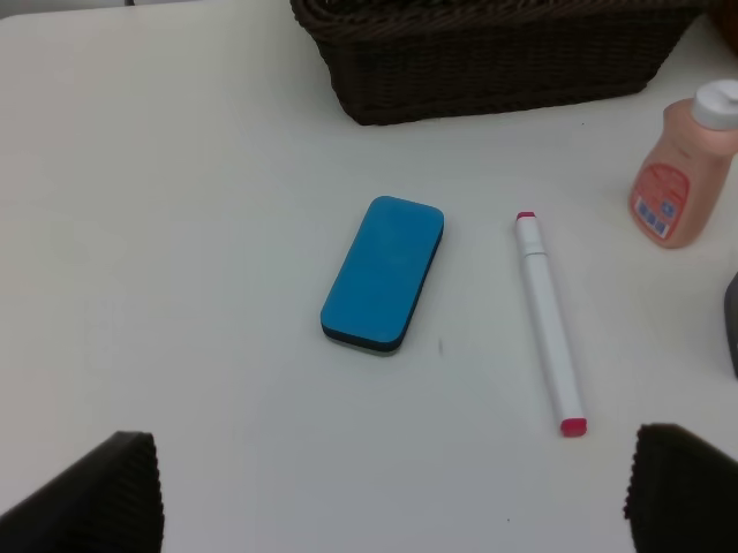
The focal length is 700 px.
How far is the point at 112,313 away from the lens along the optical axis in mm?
408

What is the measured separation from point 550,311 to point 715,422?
0.334 feet

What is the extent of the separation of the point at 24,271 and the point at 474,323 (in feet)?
0.89

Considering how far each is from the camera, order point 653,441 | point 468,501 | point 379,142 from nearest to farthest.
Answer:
point 653,441 < point 468,501 < point 379,142

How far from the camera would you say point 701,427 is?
365 mm

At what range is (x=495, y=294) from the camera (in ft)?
1.37

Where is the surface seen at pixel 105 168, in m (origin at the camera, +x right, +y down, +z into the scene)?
(-0.186, -0.077, 0.485)

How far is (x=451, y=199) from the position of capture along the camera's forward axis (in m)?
0.47

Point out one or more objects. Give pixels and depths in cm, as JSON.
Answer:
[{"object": "dark brown basket", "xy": [484, 63], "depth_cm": 46.7}, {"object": "small pink bottle", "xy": [683, 169], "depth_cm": 39.1}, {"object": "pink-tipped marker", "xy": [550, 322], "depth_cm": 40.4}, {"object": "blue eraser", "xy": [383, 273], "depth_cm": 41.5}]

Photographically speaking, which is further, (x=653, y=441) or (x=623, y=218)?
(x=623, y=218)

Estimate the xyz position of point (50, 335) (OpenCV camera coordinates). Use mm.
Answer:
(-183, 31, 398)

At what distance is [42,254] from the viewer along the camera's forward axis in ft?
1.43

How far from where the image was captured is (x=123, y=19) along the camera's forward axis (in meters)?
0.60

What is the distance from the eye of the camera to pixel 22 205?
46.2 centimetres

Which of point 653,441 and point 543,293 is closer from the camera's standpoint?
point 653,441

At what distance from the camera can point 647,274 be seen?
1.408 ft

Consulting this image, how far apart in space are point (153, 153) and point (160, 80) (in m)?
0.09

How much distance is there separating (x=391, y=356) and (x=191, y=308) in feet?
0.40
